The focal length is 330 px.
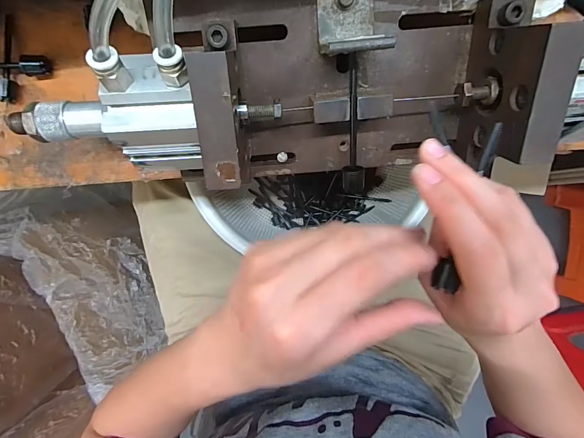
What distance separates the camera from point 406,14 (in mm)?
211

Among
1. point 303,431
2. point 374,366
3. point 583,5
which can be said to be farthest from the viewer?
point 374,366

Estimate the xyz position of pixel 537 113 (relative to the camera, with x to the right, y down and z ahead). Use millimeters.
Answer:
(128, -55, 173)

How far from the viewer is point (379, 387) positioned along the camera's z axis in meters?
0.348

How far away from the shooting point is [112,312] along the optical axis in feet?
1.941

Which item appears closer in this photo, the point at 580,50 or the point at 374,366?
the point at 580,50

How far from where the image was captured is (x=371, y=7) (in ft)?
0.669

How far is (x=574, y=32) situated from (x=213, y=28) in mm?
184

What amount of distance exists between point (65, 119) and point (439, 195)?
212 millimetres

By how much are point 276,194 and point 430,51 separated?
1.202 ft

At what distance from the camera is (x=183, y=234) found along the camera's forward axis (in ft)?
1.469

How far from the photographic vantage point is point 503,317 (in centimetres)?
16.0

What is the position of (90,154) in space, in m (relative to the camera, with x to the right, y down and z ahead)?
(-0.163, -0.053, 0.267)

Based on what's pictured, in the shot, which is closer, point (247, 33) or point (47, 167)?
point (247, 33)

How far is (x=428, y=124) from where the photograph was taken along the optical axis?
244mm

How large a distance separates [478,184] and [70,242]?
0.589m

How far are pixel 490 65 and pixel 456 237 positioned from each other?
0.406 ft

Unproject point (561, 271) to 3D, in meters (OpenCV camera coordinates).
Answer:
(0.793, 0.154, 0.996)

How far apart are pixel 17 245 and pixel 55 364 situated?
0.421 metres

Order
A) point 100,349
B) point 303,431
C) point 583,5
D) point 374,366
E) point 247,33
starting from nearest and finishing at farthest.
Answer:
point 583,5 → point 247,33 → point 303,431 → point 374,366 → point 100,349

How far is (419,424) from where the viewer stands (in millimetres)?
257

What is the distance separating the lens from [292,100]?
232 millimetres

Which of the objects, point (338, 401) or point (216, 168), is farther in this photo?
point (338, 401)
